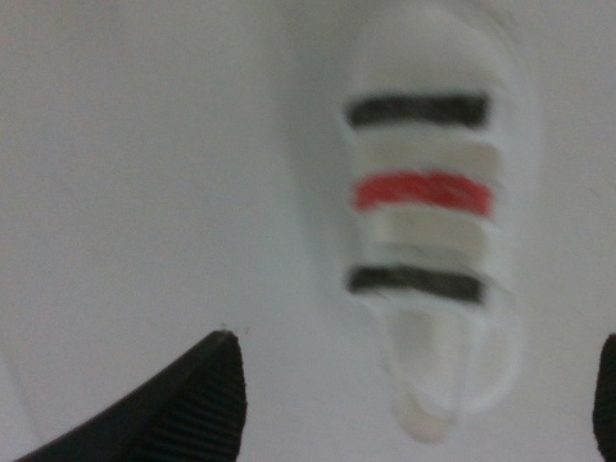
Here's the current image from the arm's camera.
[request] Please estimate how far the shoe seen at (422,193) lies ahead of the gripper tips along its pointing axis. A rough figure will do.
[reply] 0.05 m.
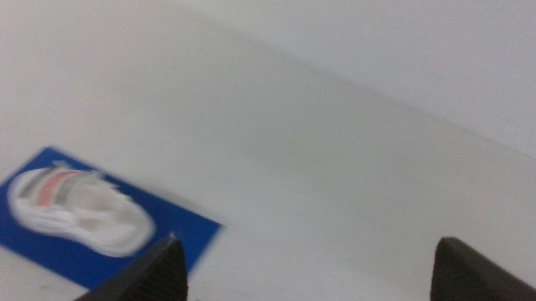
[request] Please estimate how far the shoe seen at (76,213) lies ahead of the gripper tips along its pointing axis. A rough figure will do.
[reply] 0.18 m.
